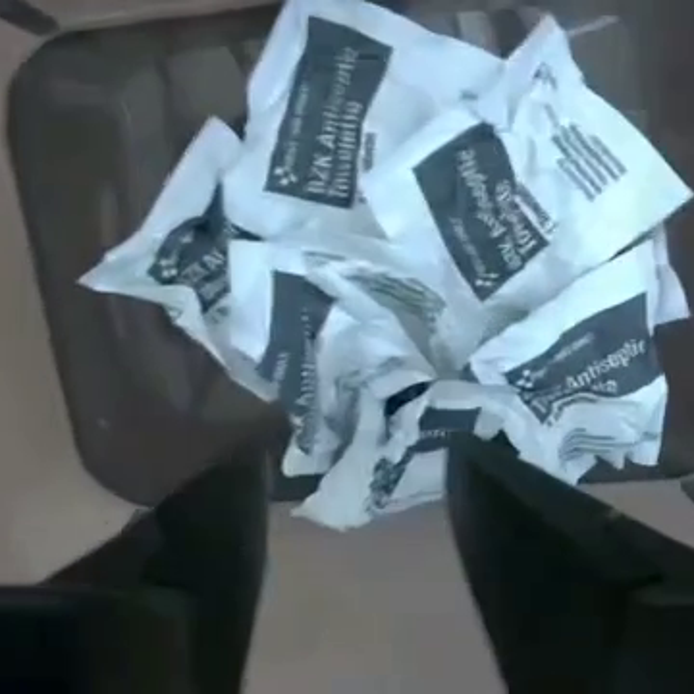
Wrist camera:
[request] How far ahead along the tool axis is the square white antiseptic towelette packet @ (x=527, y=186) from the TCP?
(1) 3.3 cm
(2) 6.1 cm
[reply] 1
[request] Sideways move to line up with the square white antiseptic towelette packet @ (x=527, y=186), please.
(1) 3.6 cm to the right
(2) 3.6 cm to the left
[reply] 1
